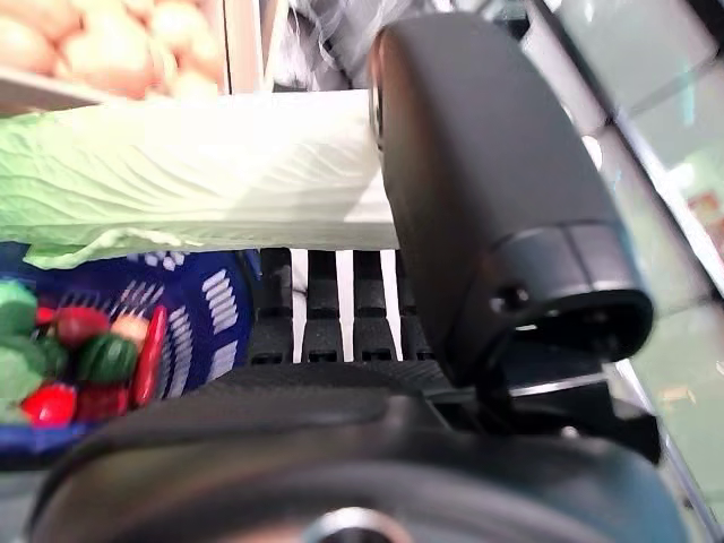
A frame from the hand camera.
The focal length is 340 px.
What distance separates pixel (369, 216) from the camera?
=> approx. 6.6 inches
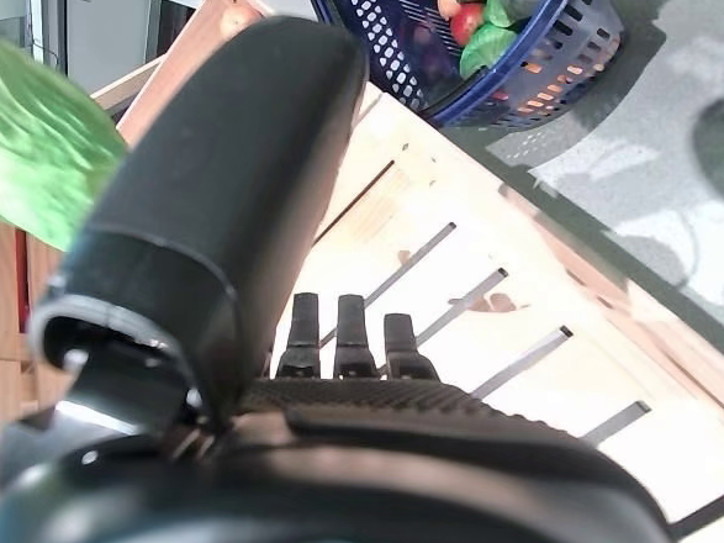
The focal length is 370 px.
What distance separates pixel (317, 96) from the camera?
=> approx. 3.0 inches
